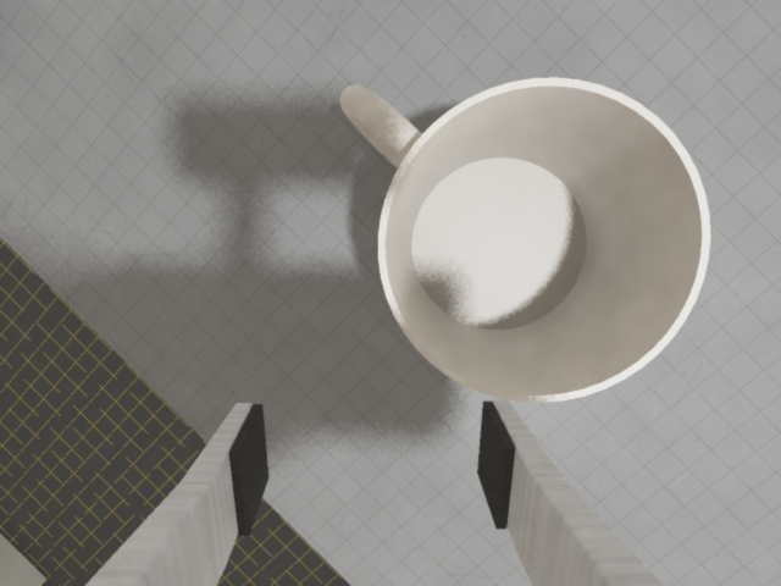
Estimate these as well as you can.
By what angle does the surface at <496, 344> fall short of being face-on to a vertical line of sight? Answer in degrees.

85°

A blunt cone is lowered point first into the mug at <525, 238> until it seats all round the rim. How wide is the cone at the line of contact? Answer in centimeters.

9.2 cm

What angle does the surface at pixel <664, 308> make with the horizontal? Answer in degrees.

90°

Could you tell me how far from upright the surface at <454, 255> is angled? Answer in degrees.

90°

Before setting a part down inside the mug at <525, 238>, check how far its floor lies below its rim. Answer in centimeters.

8.0 cm

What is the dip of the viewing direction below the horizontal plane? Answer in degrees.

81°

